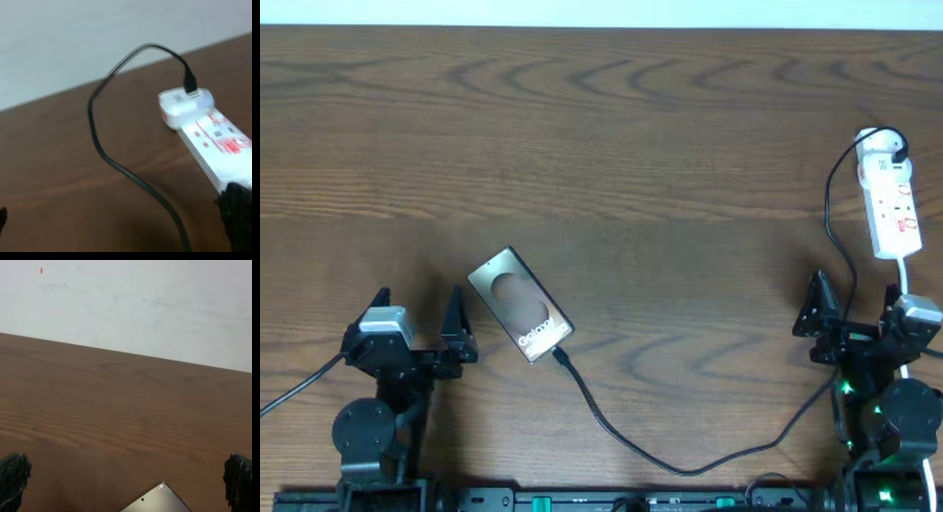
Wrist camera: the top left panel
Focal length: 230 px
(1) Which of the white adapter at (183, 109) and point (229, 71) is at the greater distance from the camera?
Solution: Point (229, 71) is deeper.
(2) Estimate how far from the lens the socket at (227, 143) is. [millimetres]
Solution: 287 mm.
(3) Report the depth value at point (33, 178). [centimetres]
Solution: I'd estimate 34.4 cm.
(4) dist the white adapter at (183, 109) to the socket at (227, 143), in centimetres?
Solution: Somewhere around 6.8 cm.
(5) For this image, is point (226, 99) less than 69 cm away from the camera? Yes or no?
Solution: Yes.
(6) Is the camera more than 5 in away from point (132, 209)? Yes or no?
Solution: Yes.
